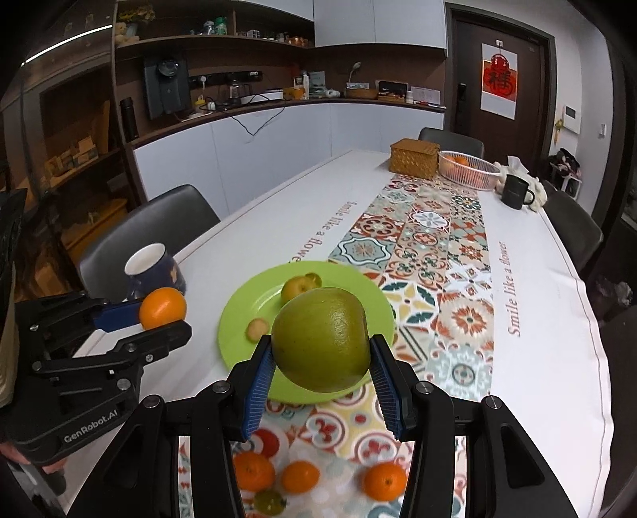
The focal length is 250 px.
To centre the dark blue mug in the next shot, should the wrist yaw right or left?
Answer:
Left.
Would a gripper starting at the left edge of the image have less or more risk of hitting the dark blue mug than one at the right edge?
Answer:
More.
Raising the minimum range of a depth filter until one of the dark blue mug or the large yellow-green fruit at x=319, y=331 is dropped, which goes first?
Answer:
The large yellow-green fruit.
